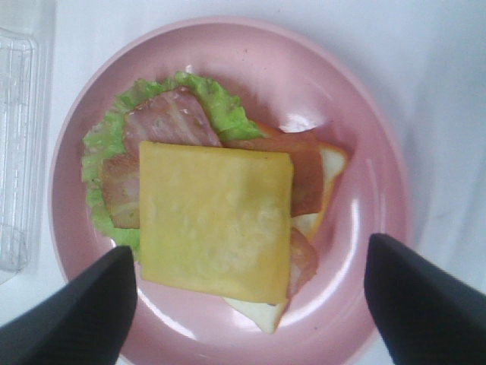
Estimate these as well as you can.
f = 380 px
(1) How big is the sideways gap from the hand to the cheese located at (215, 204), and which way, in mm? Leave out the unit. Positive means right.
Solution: -13
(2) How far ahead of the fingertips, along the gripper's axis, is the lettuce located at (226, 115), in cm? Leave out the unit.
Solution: 9.3
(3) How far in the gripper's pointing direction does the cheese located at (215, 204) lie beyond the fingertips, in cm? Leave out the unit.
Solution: 6.9
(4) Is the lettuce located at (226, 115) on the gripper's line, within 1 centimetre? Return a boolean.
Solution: False
